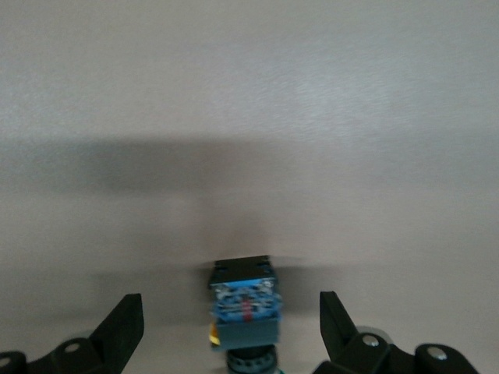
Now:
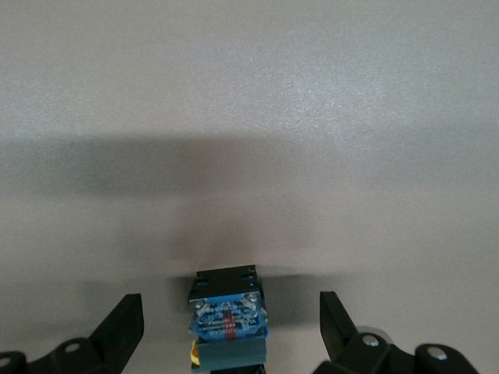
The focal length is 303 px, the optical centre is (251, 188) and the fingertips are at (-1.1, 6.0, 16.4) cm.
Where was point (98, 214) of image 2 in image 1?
[110, 210]
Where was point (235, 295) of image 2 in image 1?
[253, 281]
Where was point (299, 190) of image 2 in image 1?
[310, 187]
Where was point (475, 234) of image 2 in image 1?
[471, 230]
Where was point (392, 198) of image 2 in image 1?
[395, 195]
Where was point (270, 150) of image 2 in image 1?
[285, 150]
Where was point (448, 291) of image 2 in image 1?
[446, 284]
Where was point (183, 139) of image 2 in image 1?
[205, 139]
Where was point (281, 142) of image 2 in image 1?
[294, 143]
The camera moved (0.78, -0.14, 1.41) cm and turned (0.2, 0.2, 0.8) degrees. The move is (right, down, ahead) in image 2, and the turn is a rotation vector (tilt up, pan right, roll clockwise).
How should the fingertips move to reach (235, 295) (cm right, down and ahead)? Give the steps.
Same point in image 1: (253, 281)
Lens distortion: small
Corrected for the turn = (253, 281) rotated by (-0.2, -0.2, -0.8) degrees = (253, 282)
Shift in x = 253 - 235 = 18 px
Pixels from centre = 253 - 251 = 2 px
Depth = (focal length * move right - pixels from centre * move ahead) / shift = (303 * 0.78 - 2 * 1.41) / 18 = (236.34 - 2.82) / 18 = 233.52 / 18 = 13.0 cm
Right of the camera = (x - centre x) * depth / focal length = (235 - 251) * 13.0 / 303 = -0.7 cm
Down from the camera = (y - centre y) * depth / focal length = (295 - 188) * 13.0 / 303 = 4.6 cm
From the fingertips = (right, down, depth) - fingertips = (-0.7, 4.6, 13.0) - (-1.1, 6.0, 16.4) = (0.4, -1.4, -3.4) cm
Is that point where the fingertips would close? maybe
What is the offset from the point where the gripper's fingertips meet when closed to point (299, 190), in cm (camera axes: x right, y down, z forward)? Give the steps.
Same point in image 1: (310, 187)
Lens distortion: small
Corrected for the turn = (310, 187) rotated by (-0.2, -0.2, -0.8) degrees = (309, 187)
Shift in x = 309 - 299 = 10 px
Pixels from centre = 309 - 251 = 58 px
Depth = (focal length * move right - pixels from centre * move ahead) / shift = (303 * 0.78 - 58 * 1.41) / 10 = (236.34 - 81.78) / 10 = 154.56 / 10 = 15.5 cm
Right of the camera = (x - centre x) * depth / focal length = (299 - 251) * 15.5 / 303 = 2.5 cm
Down from the camera = (y - centre y) * depth / focal length = (190 - 188) * 15.5 / 303 = 0.1 cm
From the fingertips = (right, down, depth) - fingertips = (2.5, 0.1, 15.5) - (-1.1, 6.0, 16.4) = (3.6, -5.9, -0.9) cm
Is that point where the fingertips would close? no
